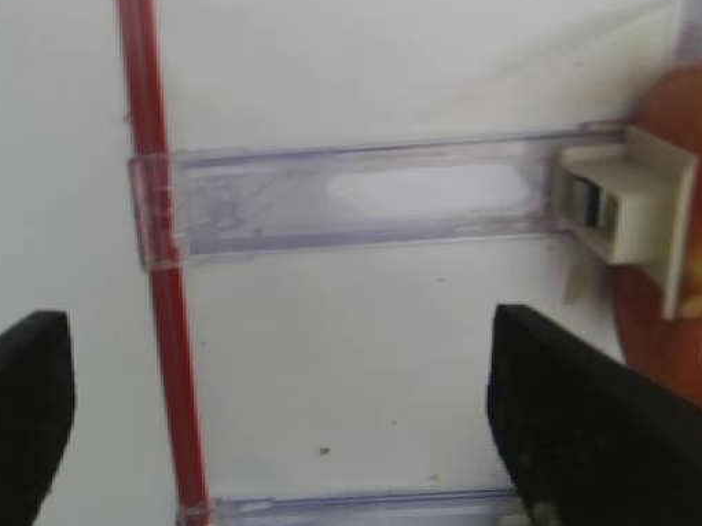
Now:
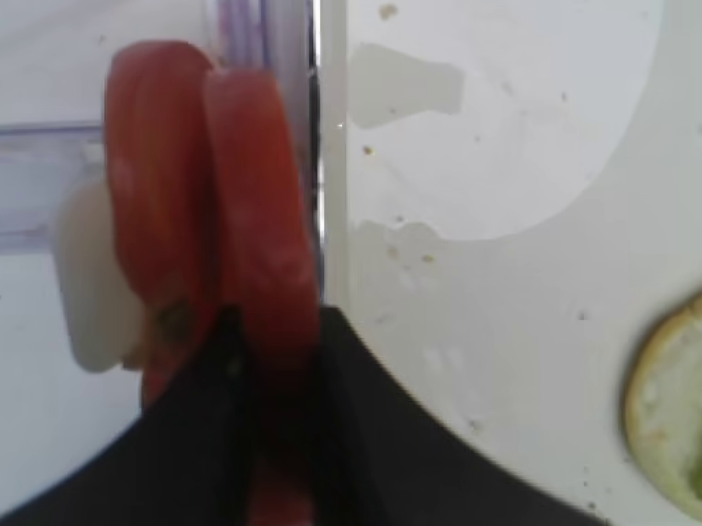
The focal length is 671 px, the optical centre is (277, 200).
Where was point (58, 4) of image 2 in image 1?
[549, 38]
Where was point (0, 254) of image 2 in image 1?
[452, 244]
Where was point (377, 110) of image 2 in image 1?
out of view
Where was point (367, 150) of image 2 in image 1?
out of view
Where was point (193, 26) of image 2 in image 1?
[655, 52]
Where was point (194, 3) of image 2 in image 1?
[660, 33]
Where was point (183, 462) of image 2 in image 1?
on the gripper
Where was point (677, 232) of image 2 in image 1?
out of view
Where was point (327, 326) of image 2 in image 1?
on the gripper
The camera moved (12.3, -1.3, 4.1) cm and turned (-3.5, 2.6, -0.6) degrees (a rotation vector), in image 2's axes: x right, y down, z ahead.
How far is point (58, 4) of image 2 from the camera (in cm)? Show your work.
In image 1: (549, 38)
Lens distortion: small
Without the rotation = (549, 38) rotated by (3.5, -2.6, 0.6) degrees = (520, 0)
Parallax in x = 520 − 58 = 462 px
Pixels from centre = 520 − 277 = 243 px
Depth = (focal length × move right − pixels from centre × move ahead) ÷ parallax = (671 × 12.3 − 243 × 4.1) ÷ 462 = (8253.3 − 996.3) ÷ 462 = 7257 ÷ 462 = 15.7 cm
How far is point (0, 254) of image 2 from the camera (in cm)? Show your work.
In image 1: (452, 244)
Lens distortion: small
Without the rotation = (452, 244) rotated by (3.5, -2.6, 0.6) degrees = (419, 204)
Parallax in x = 419 − 0 = 419 px
Pixels from centre = 419 − 277 = 142 px
Depth = (focal length × move right − pixels from centre × move ahead) ÷ parallax = (671 × 12.3 − 142 × 4.1) ÷ 419 = (8253.3 − 582.2) ÷ 419 = 7671.1 ÷ 419 = 18.3 cm
